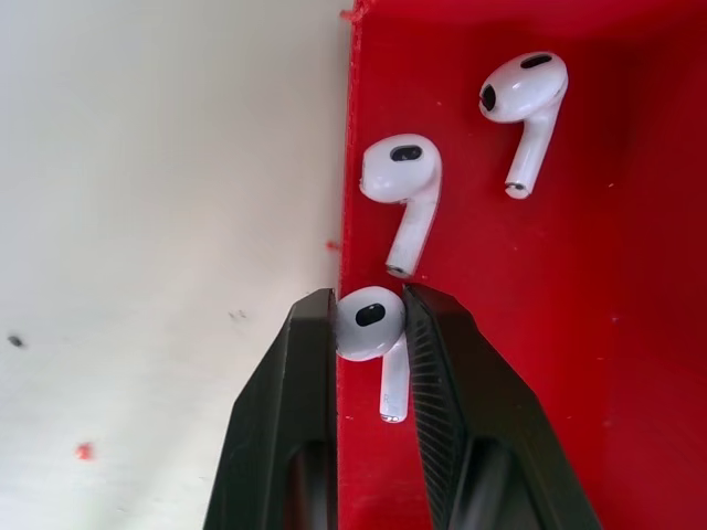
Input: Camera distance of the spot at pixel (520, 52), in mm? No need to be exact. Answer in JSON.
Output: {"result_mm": 105}
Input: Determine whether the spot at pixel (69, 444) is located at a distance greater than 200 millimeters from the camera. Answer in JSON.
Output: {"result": false}
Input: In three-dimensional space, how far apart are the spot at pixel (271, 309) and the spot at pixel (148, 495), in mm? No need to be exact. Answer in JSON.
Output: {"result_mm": 63}
